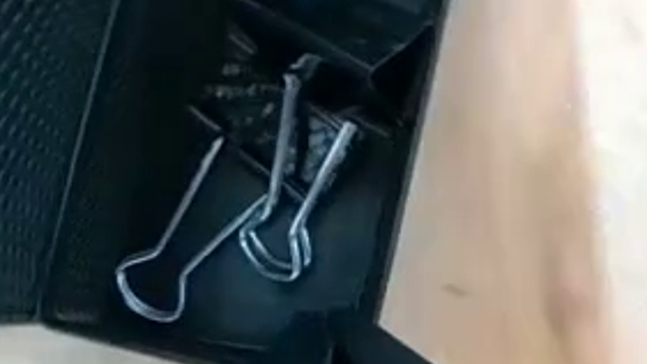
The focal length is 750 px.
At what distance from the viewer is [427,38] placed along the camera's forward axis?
14.5 cm

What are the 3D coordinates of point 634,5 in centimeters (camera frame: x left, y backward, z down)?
(-6.0, -15.2, -3.4)

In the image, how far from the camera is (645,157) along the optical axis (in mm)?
147

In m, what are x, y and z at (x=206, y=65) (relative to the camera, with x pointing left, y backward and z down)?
(0.024, -0.149, -0.023)

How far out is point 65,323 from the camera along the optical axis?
134 millimetres

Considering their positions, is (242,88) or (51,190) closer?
(51,190)

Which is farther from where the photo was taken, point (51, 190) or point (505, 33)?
point (505, 33)

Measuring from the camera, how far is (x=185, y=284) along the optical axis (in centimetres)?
14.2

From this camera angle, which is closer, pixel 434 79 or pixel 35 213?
pixel 35 213

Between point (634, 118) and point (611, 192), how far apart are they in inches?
0.59

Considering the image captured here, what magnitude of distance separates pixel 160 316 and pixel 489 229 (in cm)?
6.5

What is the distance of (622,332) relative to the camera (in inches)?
5.55

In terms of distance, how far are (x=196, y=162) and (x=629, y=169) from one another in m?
0.08

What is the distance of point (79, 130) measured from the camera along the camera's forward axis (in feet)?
0.43

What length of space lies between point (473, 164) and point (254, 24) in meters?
0.05

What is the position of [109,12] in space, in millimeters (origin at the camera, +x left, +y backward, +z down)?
(40, -137, -31)

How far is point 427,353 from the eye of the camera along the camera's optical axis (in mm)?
141

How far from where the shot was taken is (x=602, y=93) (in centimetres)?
14.9

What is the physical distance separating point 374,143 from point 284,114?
1.8cm

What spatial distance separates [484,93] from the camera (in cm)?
14.9
